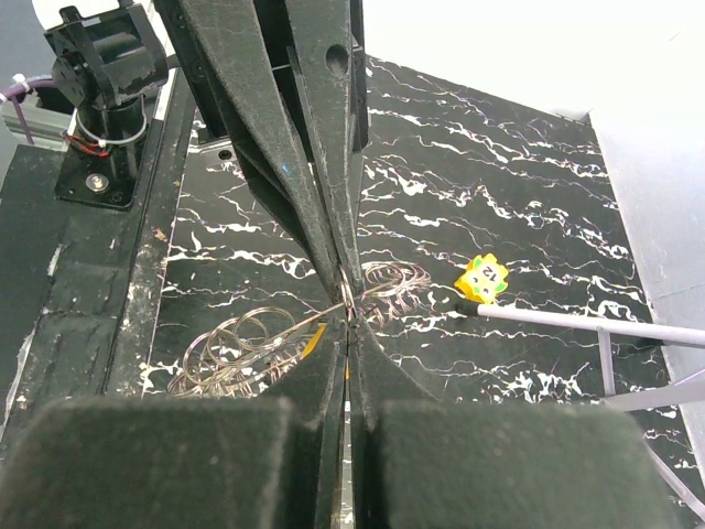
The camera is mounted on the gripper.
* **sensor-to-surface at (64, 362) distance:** 0.373 m
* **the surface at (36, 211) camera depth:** 0.410 m
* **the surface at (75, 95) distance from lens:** 0.375 m
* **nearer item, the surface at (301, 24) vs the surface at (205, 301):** the surface at (301, 24)
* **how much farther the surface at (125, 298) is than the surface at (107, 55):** 0.062 m
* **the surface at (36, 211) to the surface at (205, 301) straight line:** 0.180 m
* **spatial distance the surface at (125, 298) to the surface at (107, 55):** 0.214 m
